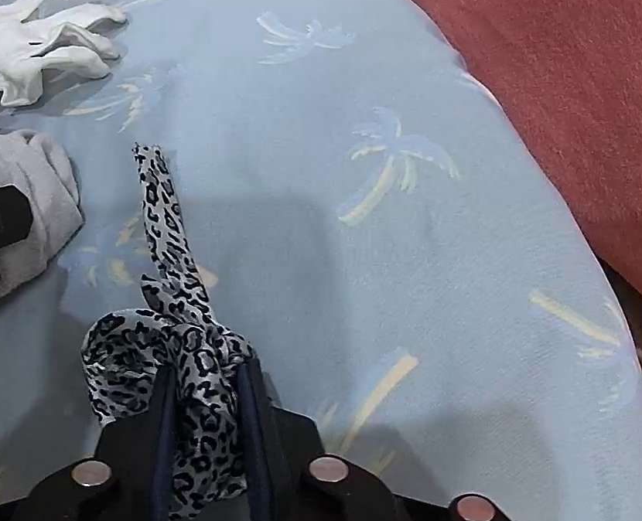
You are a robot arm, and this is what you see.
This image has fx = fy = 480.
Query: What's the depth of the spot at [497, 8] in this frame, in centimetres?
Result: 29.8 cm.
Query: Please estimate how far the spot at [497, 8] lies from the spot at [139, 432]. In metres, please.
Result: 0.347 m.
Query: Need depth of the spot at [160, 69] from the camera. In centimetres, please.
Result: 19.8 cm.
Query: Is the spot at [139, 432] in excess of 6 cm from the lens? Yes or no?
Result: Yes.
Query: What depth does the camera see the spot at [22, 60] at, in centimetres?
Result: 17.3 cm.
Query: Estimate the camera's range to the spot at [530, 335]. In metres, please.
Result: 0.127 m.
